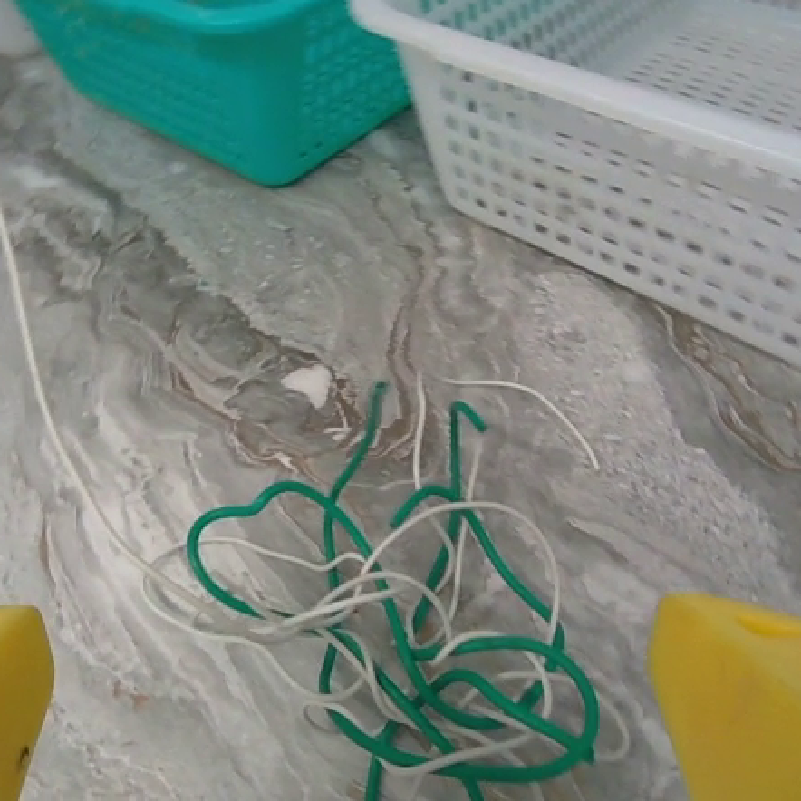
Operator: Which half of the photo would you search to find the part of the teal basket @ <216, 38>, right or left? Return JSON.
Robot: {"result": "left"}
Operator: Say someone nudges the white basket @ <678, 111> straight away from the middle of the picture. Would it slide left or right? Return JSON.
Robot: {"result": "right"}
